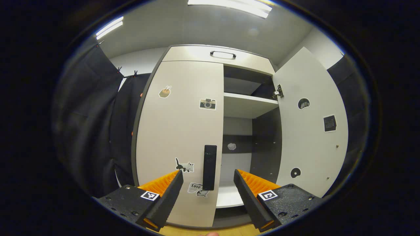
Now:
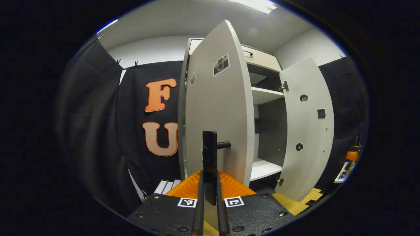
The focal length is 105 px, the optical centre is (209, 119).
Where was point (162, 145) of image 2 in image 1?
hidden
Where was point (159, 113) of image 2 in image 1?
hidden
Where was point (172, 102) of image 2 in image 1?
hidden
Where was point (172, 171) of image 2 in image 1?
hidden
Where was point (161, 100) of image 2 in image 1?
hidden
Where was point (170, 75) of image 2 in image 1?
hidden
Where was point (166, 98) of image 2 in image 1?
hidden
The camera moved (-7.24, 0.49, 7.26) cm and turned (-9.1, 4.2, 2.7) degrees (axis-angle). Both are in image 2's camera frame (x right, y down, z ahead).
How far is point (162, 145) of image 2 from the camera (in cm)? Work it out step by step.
Same point in image 1: hidden, so can't triangulate
Estimated depth ≈ 30.1 cm
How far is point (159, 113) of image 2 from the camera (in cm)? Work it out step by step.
Same point in image 1: hidden, so can't triangulate
Estimated depth ≈ 30.2 cm
